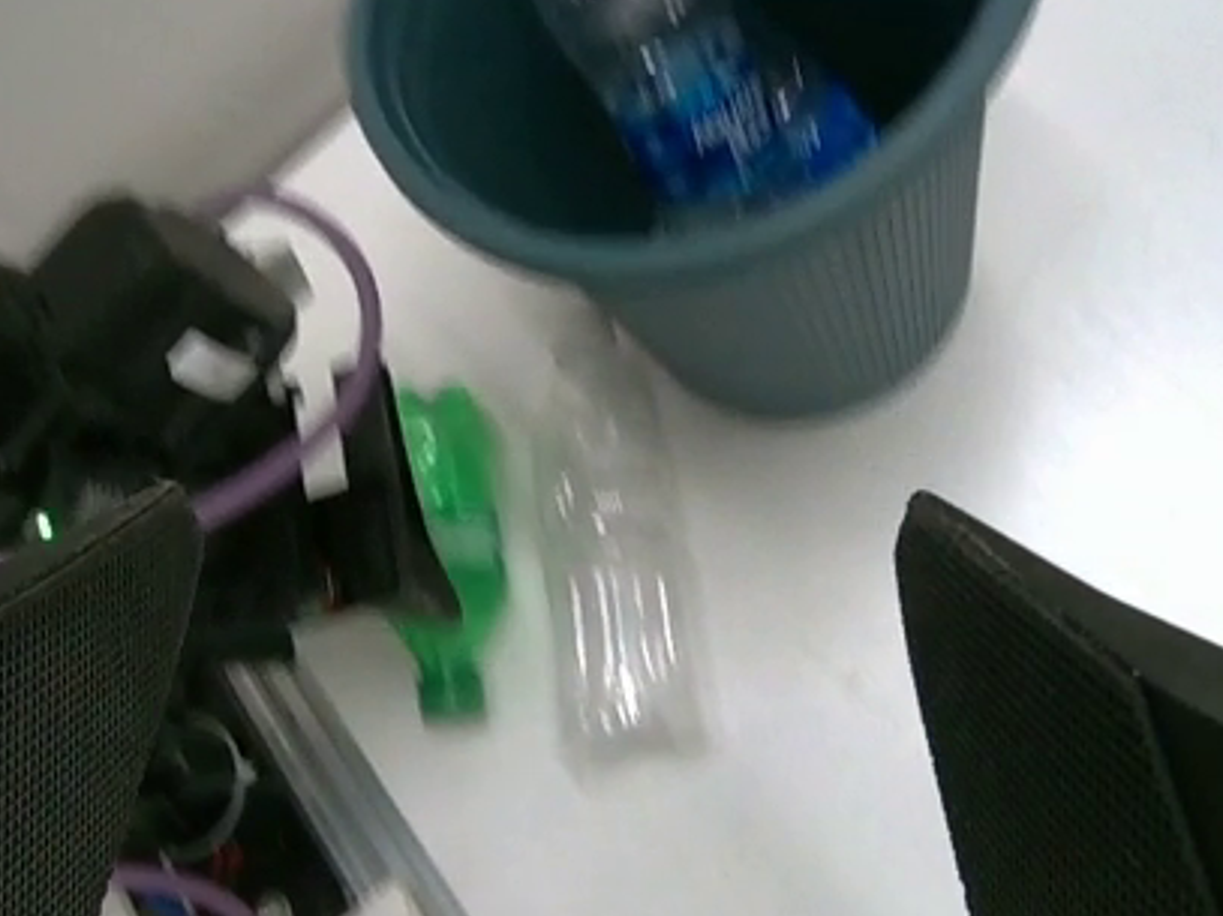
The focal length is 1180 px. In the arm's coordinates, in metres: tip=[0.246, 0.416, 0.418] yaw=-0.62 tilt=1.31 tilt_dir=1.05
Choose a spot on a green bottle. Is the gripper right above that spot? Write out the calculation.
Green bottle: at (449, 430)
Spot straight below the gripper: (898, 771)
Error right in the image ≈ -0.192 m
Error up in the image ≈ 0.158 m
Image right, in the arm's axes = (cos(yaw), sin(yaw)) = (cos(-0.62), sin(-0.62)) = (0.814, -0.581)
Image up, in the arm's axes = (-sin(yaw), cos(yaw)) = (0.581, 0.814)
Move = error right * image right + error up * image up = -0.192 * (0.814, -0.581) + 0.158 * (0.581, 0.814) = (-0.064, 0.240) m
Goal = tip + move = (0.246, 0.416) + (-0.064, 0.240) = (0.182, 0.656) m
Length of the move = sqrt((-0.064)^2 + 0.240^2) = 0.248 m
Lined up (within 0.02 m)? 0.248 >= 0.02, so no
